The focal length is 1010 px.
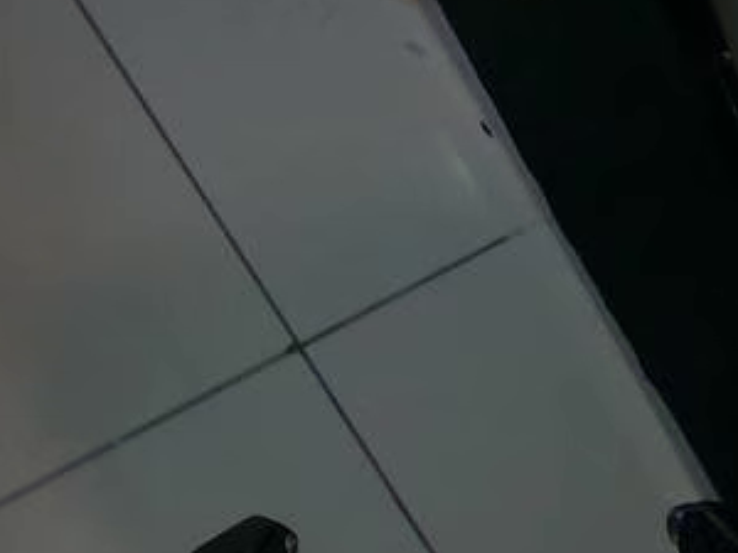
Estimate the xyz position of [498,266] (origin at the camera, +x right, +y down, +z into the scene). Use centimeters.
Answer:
(7.8, -0.5, 61.1)

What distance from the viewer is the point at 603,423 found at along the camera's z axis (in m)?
0.63

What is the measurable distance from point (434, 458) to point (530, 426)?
7.0 cm

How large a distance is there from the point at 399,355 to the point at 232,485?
0.17 m

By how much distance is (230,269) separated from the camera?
0.66m

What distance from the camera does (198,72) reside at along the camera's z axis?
0.62m

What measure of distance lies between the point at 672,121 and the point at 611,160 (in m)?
0.04

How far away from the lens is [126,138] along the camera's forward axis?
648mm

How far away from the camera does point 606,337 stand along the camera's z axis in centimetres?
61.0

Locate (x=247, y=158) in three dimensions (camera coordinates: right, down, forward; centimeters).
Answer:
(-7.5, -7.1, 63.1)

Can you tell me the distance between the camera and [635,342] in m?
0.61

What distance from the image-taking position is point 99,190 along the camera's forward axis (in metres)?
0.67

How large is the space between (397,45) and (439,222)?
0.343ft

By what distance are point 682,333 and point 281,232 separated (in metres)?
0.26

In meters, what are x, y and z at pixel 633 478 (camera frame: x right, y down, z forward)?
(0.171, 0.130, 0.635)

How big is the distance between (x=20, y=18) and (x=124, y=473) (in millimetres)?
319

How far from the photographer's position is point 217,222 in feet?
2.13

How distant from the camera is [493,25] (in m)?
0.57
